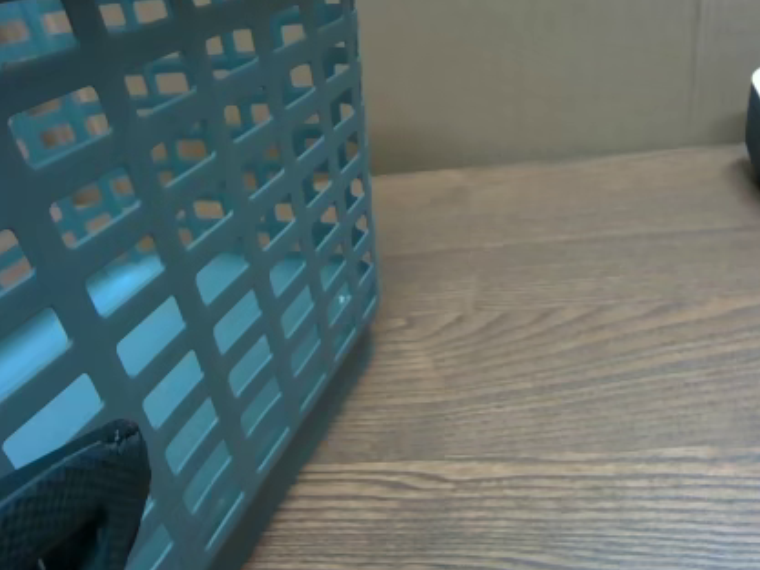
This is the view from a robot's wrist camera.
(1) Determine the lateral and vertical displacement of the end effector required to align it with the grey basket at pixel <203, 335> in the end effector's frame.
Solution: Move the gripper 8.5 cm to the left and 4.7 cm down.
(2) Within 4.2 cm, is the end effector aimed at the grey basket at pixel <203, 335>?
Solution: no
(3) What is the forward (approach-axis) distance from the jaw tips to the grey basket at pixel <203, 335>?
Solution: Looks like 10.1 cm.
